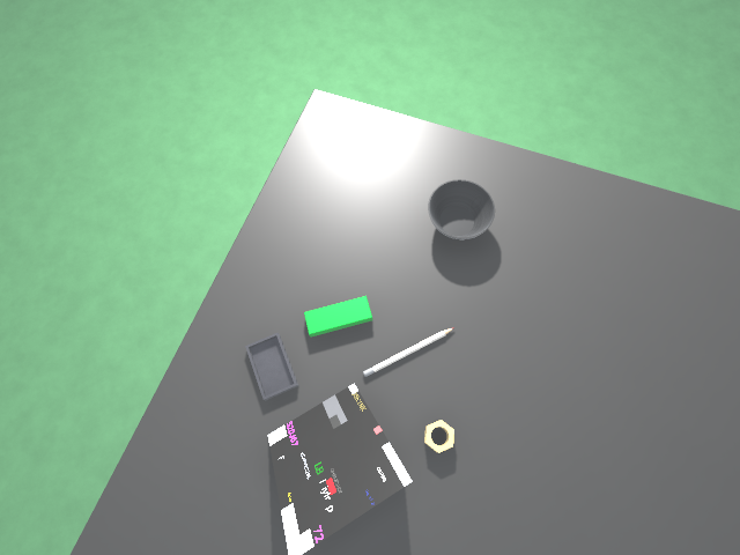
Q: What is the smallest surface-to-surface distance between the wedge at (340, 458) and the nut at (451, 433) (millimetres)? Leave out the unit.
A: 38
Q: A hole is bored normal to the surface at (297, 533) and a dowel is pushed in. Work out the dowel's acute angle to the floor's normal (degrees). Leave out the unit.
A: 50
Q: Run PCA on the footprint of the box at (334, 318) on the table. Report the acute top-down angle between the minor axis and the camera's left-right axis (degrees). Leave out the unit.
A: 77
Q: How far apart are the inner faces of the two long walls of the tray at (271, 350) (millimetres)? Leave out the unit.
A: 38
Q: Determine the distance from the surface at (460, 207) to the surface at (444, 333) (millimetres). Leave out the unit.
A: 188
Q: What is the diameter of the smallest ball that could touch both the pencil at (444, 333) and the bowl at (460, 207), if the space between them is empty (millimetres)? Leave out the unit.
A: 116
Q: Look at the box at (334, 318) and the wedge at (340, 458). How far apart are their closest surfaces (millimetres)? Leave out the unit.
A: 72
